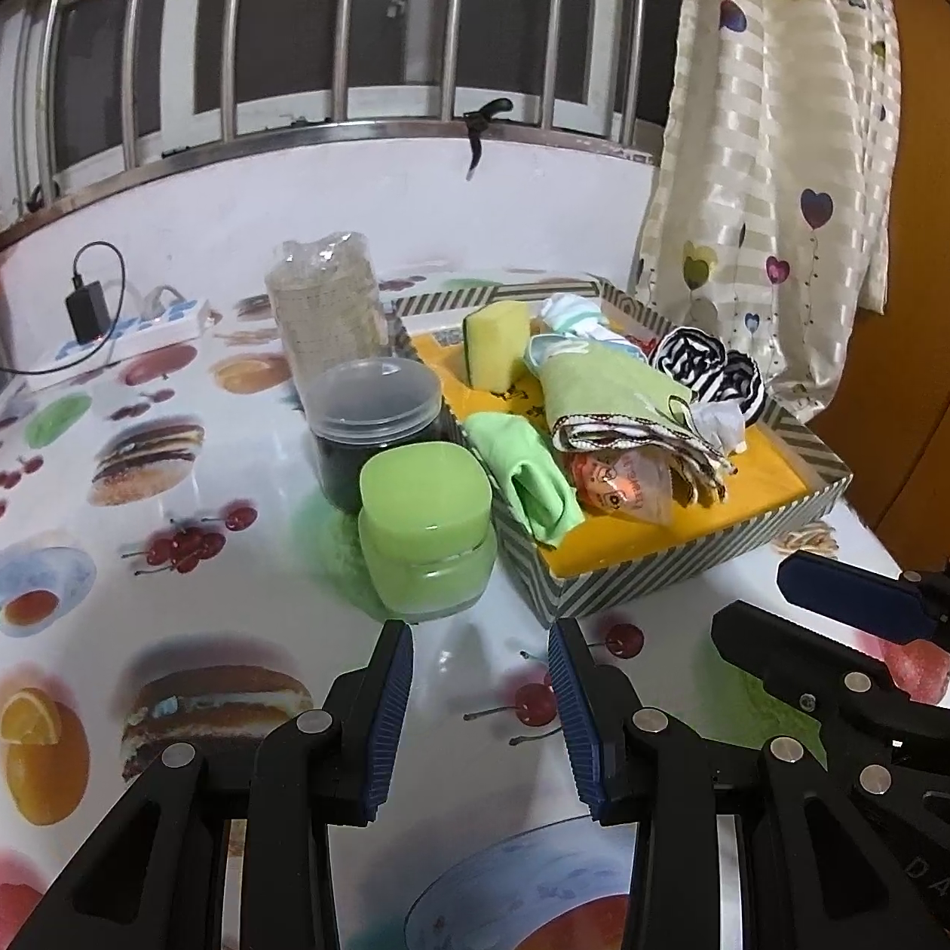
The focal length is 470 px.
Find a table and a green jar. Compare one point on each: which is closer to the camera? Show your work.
Table: at (102, 604), depth ≈ 18.4 cm
Green jar: at (427, 521), depth ≈ 16.1 cm
Comparison: 16.1 < 18.4
Closer: green jar
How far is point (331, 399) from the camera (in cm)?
21.8
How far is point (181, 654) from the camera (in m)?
0.174
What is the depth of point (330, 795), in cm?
6.4
